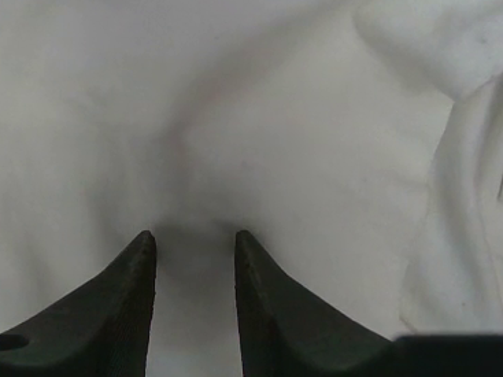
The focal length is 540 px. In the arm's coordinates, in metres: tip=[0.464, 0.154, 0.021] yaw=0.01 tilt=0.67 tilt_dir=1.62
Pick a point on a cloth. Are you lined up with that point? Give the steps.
Cloth: at (41, 51)
Going straight down, the gripper lands at: (194, 240)
Gap right in the picture ≈ -0.040 m
Gap up in the picture ≈ 0.052 m
Picture right, in the arm's axes = (cos(yaw), sin(yaw)) = (cos(0.01), sin(0.01)) = (1.000, 0.010)
Picture up, in the arm's axes = (-sin(yaw), cos(yaw)) = (-0.010, 1.000)
Move = gap right · picture right + gap up · picture up = -0.040 · (1.000, 0.010) + 0.052 · (-0.010, 1.000) = (-0.041, 0.052) m
New position = tip + move = (0.464, 0.154) + (-0.041, 0.052) = (0.423, 0.206) m
Distance to move = √((-0.041)² + 0.052²) = 0.066 m
Lined up (within 0.02 m)? 0.066 ≥ 0.02, so no
